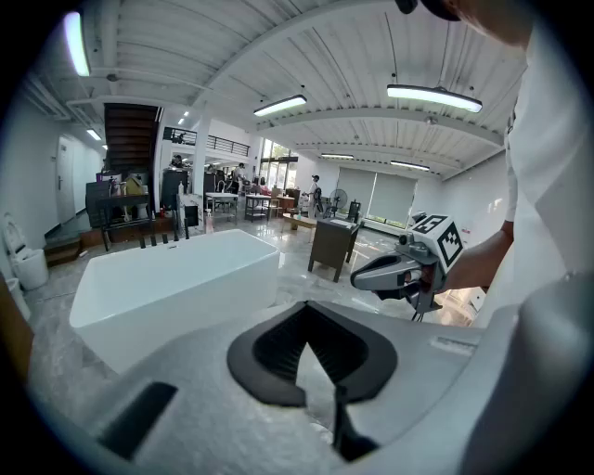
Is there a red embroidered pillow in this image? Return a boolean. False
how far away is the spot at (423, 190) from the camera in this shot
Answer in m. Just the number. 4.02
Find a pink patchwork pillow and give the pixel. Pink patchwork pillow not found
